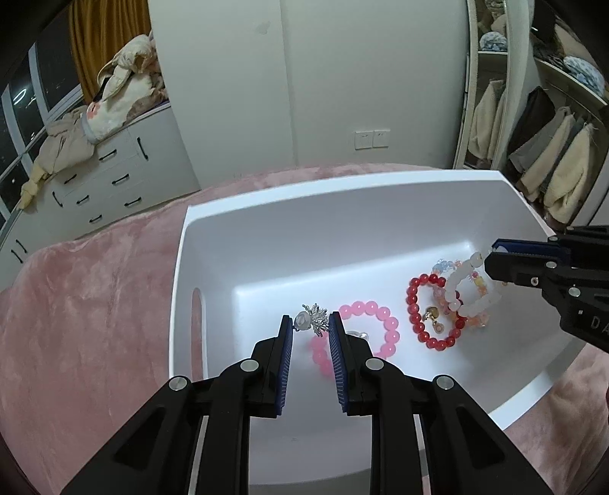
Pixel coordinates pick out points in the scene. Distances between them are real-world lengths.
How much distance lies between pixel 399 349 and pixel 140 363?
0.810 feet

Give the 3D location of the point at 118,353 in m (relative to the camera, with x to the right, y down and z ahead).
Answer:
(-0.202, 0.098, 0.177)

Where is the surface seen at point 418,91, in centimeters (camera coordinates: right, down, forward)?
(49.0, -74.5, 72.9)

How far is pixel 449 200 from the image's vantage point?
0.172 meters

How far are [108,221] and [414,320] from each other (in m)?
1.650

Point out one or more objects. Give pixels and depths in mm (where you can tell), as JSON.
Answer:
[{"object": "pink plush blanket", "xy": [95, 305]}, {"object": "small gold charm", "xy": [432, 314], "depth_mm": 194}, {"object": "open plastic bin", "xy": [267, 236], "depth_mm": 172}, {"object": "white bead bracelet", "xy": [466, 289]}, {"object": "silver spiky brooch", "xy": [314, 318], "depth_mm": 117}]

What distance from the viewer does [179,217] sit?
288 millimetres

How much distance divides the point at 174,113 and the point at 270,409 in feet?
2.714

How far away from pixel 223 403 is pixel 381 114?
3.545 feet

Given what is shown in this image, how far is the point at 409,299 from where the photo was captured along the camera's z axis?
0.204 metres

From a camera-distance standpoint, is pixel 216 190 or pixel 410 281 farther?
pixel 216 190

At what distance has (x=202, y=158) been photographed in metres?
0.721

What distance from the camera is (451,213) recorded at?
0.186 m

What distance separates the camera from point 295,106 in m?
0.738

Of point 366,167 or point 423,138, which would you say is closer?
point 366,167

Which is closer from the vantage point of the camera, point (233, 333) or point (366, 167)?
point (233, 333)

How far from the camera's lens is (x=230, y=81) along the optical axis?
52.5 cm

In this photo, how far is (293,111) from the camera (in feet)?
2.464
